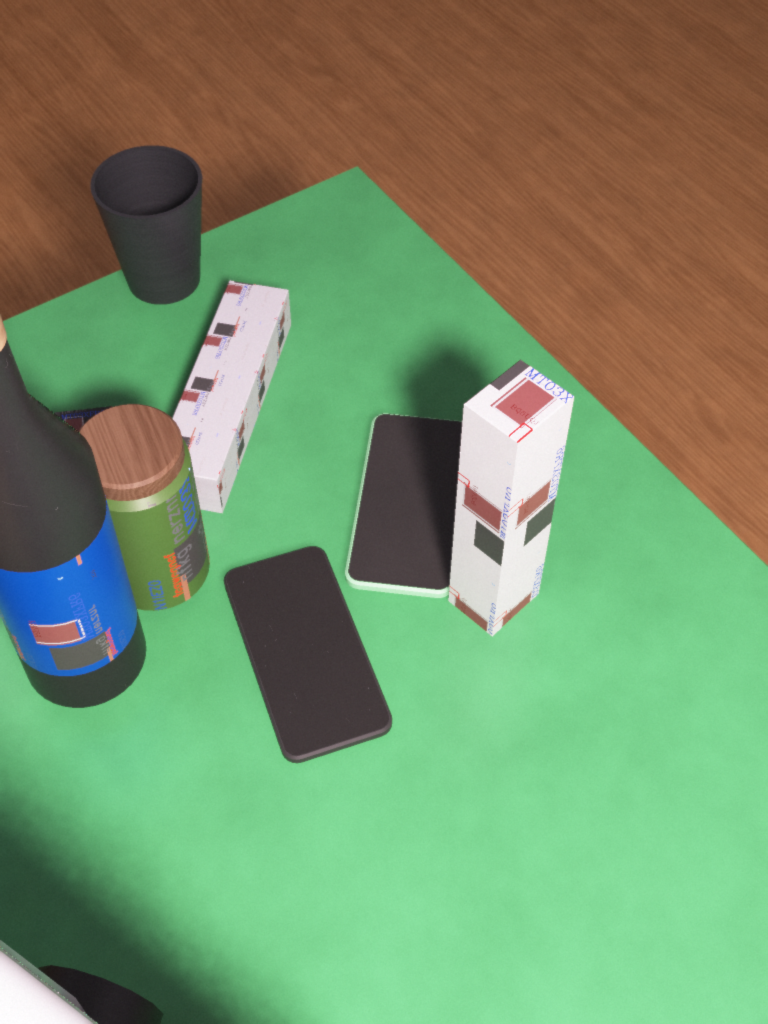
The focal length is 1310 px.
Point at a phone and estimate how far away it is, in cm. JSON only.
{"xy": [306, 654], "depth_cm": 81.8}
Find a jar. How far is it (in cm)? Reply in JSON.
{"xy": [151, 502], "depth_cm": 75.5}
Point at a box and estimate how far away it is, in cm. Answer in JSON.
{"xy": [506, 493], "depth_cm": 71.7}
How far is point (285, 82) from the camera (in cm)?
267.0
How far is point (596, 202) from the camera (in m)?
2.456
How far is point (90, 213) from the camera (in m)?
2.434
